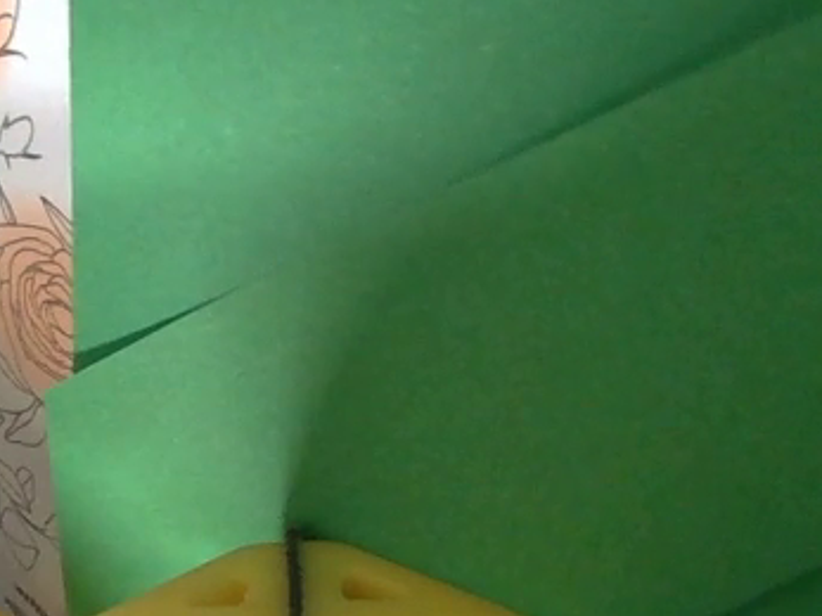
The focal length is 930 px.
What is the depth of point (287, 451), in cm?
8.6
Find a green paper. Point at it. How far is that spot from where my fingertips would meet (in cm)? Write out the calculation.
Where the fingertips would meet: at (295, 588), depth ≈ 9.3 cm
Green paper: at (711, 342), depth ≈ 5.9 cm
Forward = object depth - fingertip depth = 5.9 - 9.3 = -3.4 cm
Right of the fingertips ≈ 2.6 cm
Down from the fingertips ≈ -2.9 cm
Total distance = √(forward² + right² + down²) = √((-3.4)² + 2.6² + (-2.9)²) = 5.2 cm
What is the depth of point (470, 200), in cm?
6.7
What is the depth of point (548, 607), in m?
0.073
